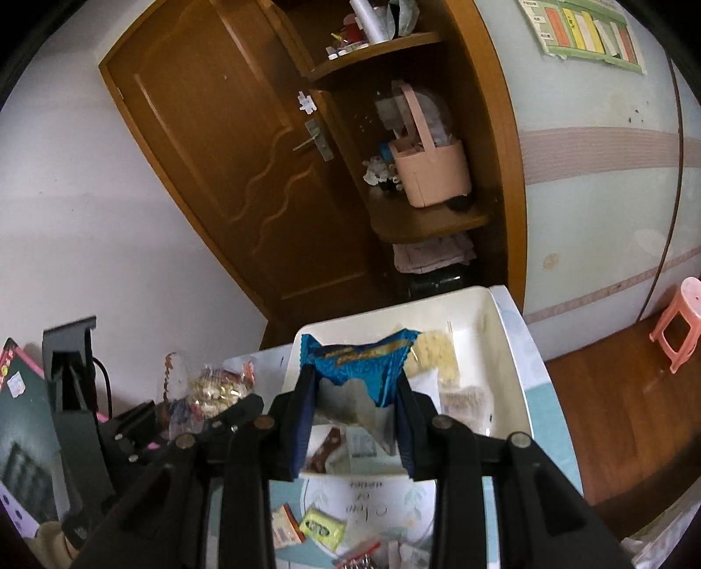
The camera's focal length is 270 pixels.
Measured from the camera, the small green packet near [322, 528] is 25.5 centimetres away.
The camera depth at the blue foil snack packet near [364, 363] is 10.8 centimetres.
Ranking the point at [170, 163] and the point at [305, 310] by depth, the farther comes out as the point at [305, 310].
From where the picture was taken, the point at [421, 506] is about 25.1 centimetres away.
